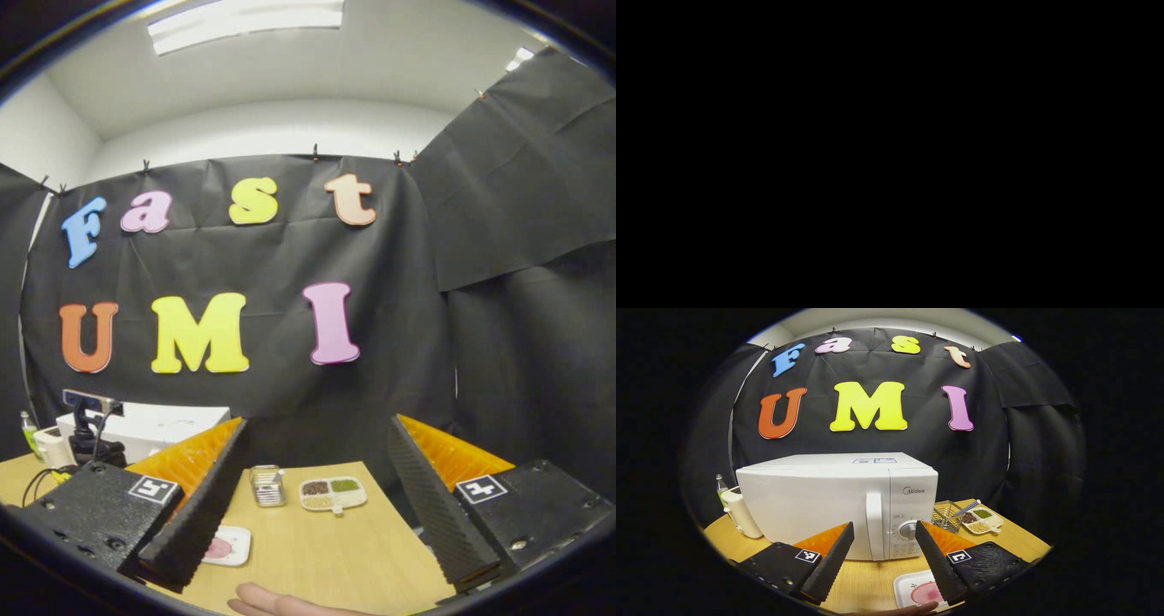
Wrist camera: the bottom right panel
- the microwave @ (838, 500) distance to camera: 18.1 centimeters
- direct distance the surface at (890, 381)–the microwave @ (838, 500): 64.0 centimeters
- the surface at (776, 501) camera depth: 16.8 centimeters
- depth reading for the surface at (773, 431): 47.5 centimeters
